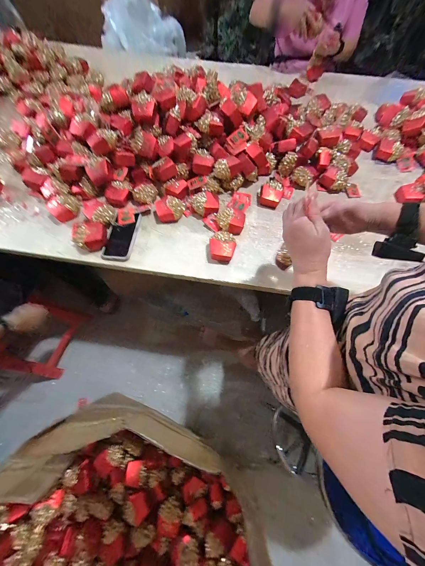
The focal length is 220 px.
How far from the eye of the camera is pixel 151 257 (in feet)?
1.99

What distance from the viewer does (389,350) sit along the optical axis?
0.681 feet

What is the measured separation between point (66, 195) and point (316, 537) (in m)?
1.58

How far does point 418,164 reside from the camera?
2.598 ft

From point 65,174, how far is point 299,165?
0.73 meters

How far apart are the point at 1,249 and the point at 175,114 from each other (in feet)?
2.13

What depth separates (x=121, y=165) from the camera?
65.5 cm

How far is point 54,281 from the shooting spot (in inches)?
41.01

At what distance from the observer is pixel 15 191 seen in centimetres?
68.2

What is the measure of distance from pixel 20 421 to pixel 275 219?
1.45 metres

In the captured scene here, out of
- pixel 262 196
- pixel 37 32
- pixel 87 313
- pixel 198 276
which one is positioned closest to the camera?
pixel 198 276

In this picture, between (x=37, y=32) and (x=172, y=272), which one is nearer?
(x=172, y=272)

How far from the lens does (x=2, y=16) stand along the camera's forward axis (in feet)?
4.75

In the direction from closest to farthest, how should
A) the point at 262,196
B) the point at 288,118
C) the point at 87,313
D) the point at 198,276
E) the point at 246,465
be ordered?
the point at 198,276 < the point at 262,196 < the point at 288,118 < the point at 246,465 < the point at 87,313

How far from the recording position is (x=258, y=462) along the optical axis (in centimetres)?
98.7

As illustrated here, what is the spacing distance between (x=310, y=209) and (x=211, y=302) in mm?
1004

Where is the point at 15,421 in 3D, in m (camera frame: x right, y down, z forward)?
(-0.930, 0.656, 1.018)

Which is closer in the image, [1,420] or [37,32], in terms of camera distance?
[1,420]

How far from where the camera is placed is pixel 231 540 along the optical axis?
2.012ft

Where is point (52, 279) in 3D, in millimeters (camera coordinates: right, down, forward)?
(-767, -18, 1035)

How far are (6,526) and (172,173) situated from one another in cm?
118.3

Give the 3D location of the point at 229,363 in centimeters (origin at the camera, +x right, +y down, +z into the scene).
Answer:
(9.3, 43.4, 115.7)

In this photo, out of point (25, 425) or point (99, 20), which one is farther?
point (99, 20)
